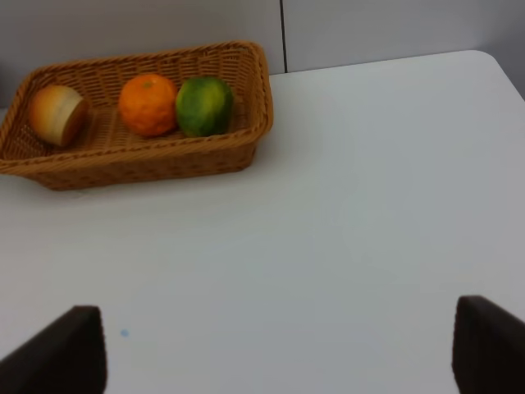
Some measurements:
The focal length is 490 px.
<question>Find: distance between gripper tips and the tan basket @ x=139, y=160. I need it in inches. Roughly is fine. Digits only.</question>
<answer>16</answer>
